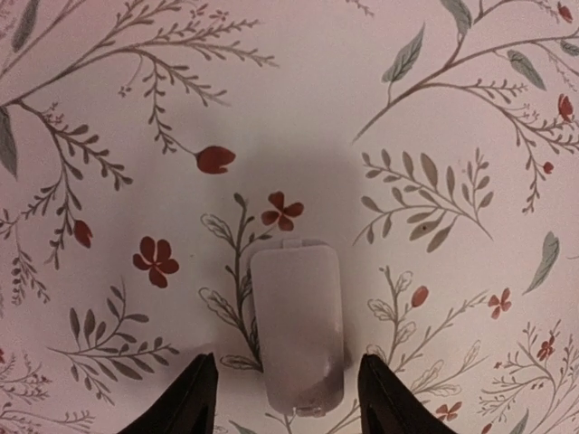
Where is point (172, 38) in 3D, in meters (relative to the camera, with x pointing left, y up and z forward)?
(0.039, 0.059, 0.088)

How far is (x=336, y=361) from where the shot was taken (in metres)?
0.100

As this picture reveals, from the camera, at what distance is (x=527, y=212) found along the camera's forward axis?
9.4 centimetres

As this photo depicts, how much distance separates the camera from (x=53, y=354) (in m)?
0.102

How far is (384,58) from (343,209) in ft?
0.170

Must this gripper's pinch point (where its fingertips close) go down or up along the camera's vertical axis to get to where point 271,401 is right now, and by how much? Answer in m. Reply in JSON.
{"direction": "down", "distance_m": 0.017}

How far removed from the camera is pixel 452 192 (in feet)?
0.307

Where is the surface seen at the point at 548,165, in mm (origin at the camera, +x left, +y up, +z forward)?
(-105, 19, 92)

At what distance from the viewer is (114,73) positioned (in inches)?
3.51

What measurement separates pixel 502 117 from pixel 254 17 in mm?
94

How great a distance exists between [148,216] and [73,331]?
0.210 ft

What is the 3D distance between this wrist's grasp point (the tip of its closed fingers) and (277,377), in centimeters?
1.0

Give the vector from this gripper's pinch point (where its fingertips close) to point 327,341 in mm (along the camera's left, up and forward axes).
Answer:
(-14, 9, 6)

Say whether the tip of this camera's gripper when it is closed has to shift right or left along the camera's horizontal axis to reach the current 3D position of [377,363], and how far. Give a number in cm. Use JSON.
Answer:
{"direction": "right", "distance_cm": 2.7}

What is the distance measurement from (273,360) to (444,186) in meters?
0.083

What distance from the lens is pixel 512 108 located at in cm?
9.0

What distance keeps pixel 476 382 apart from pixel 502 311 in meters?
0.035

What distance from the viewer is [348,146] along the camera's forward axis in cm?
9.2

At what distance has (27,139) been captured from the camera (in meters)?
0.091

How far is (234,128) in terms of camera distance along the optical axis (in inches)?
3.61

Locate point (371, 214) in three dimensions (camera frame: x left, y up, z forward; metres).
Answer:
(-0.026, -0.001, 0.094)

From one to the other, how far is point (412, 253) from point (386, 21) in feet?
0.260
